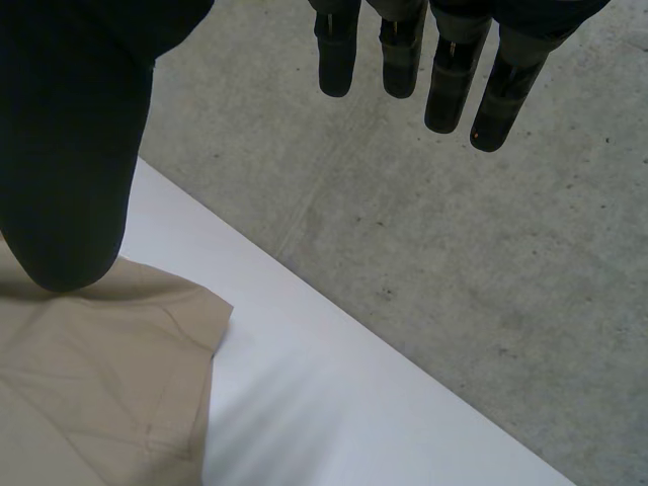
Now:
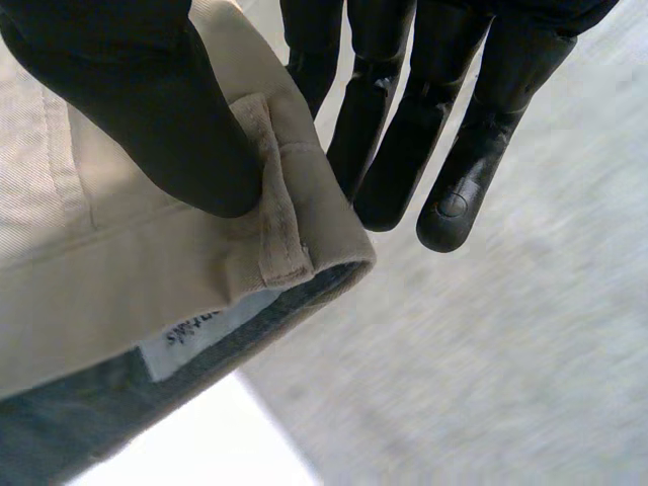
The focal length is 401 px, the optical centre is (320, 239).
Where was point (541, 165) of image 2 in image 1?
out of view
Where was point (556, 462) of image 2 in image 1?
out of view
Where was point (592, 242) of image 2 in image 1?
out of view
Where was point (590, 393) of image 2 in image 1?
out of view
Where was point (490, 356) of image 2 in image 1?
[605, 191]
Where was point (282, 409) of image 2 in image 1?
[376, 314]
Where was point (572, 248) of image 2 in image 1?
out of view
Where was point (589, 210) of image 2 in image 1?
out of view
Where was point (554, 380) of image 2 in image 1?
out of view
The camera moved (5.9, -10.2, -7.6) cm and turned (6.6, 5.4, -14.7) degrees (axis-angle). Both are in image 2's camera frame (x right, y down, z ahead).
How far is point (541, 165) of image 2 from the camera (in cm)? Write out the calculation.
Same point in image 1: out of view, so can't triangulate
Depth by eye: about 67.1 cm
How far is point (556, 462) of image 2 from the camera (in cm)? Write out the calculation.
Same point in image 1: out of view, so can't triangulate
Depth by eye: about 62.8 cm
